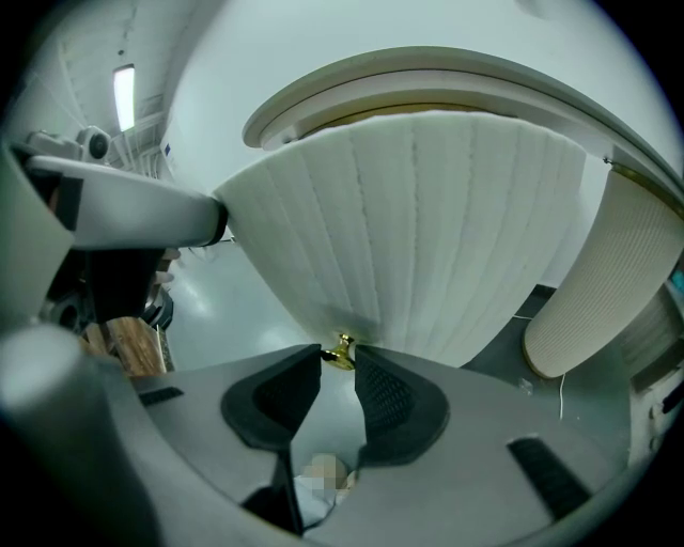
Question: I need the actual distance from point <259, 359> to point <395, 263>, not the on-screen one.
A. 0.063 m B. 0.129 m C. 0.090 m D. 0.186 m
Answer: C

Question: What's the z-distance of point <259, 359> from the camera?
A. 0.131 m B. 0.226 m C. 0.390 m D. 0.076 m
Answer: D

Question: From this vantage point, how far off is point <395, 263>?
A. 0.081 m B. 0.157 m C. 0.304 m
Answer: A

